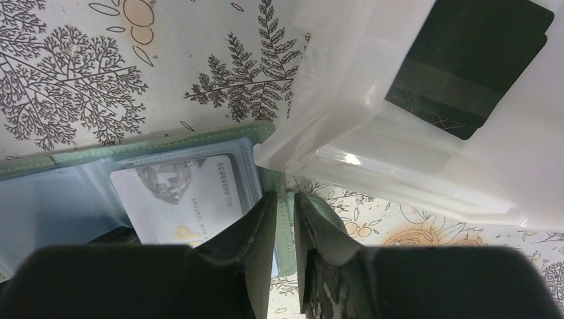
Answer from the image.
The surface at column 35, row 72 and the surface at column 62, row 167 are 43 mm apart.
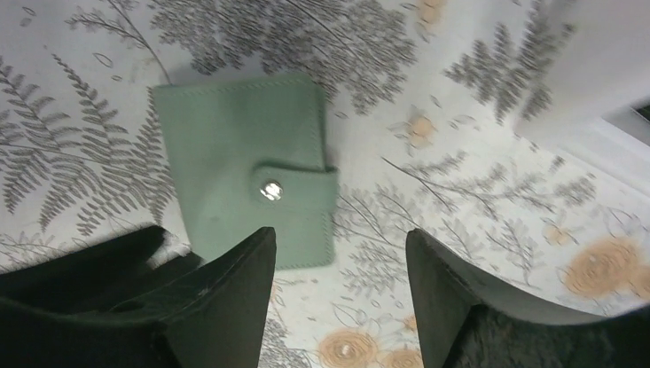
The surface at column 174, row 339 and the surface at column 253, row 199 are 137 mm apart.
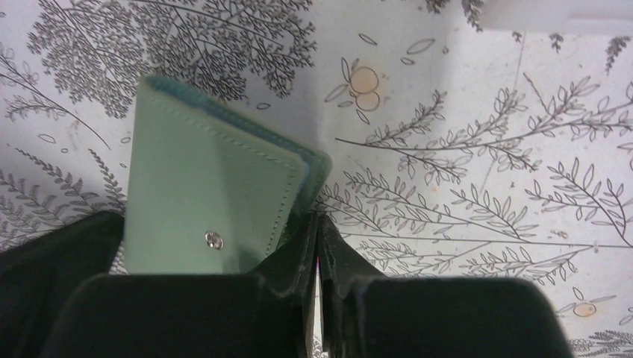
The surface at column 468, row 101 and the surface at column 13, row 194 are 236 mm apart.
